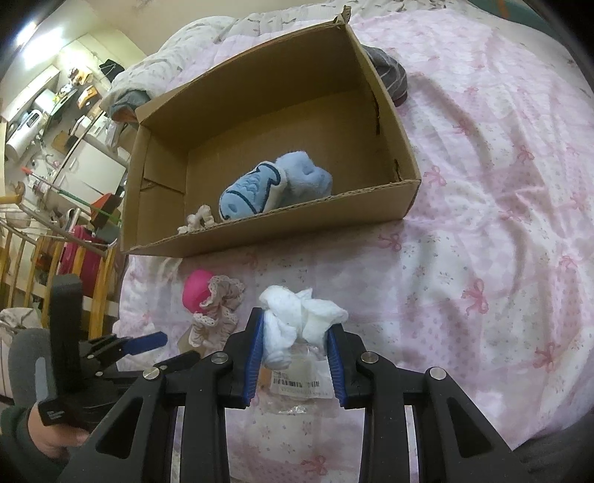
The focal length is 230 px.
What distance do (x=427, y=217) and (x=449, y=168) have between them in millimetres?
67

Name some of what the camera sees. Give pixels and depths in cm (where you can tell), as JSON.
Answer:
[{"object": "barcode label", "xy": [297, 386], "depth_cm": 15.6}, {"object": "pink bow-patterned quilt", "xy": [483, 208], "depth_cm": 15.9}, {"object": "light blue plush toy", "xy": [273, 184], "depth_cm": 17.1}, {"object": "dark grey garment", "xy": [390, 74], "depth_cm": 19.5}, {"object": "open cardboard box", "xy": [275, 230]}]

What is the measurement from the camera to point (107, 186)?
1841mm

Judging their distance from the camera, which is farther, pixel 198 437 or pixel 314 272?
pixel 314 272

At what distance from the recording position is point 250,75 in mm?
189

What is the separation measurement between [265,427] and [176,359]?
3.85 inches

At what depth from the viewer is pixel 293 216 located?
5.79 inches

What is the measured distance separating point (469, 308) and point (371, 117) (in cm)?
21.3

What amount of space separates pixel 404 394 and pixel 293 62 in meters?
0.280

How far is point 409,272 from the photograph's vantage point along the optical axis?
15.8 centimetres

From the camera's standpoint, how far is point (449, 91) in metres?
0.187

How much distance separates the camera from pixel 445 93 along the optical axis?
0.189m

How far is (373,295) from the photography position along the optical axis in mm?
162

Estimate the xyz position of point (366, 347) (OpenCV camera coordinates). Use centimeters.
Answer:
(5.2, 6.5, 15.2)

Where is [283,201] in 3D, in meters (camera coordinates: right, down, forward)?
(-0.010, -0.046, 0.182)

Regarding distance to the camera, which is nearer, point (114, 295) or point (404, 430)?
point (404, 430)

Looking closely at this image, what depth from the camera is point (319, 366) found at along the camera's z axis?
0.158 meters

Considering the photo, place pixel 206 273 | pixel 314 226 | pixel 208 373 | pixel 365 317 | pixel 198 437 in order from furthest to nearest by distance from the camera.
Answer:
1. pixel 206 273
2. pixel 314 226
3. pixel 365 317
4. pixel 208 373
5. pixel 198 437
